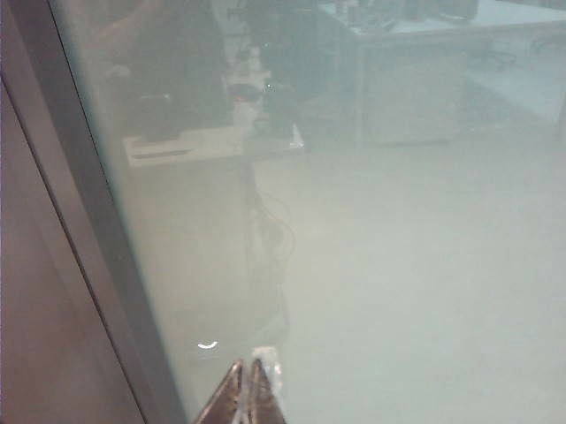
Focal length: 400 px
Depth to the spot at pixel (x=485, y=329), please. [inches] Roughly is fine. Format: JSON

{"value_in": 15}

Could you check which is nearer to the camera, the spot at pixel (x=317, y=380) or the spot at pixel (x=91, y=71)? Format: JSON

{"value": "spot at pixel (x=91, y=71)"}

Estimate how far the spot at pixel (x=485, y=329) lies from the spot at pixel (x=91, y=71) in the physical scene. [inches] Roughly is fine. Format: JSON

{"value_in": 16}

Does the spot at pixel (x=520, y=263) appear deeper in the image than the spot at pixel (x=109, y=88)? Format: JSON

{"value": true}

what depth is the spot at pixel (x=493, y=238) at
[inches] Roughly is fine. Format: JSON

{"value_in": 13}

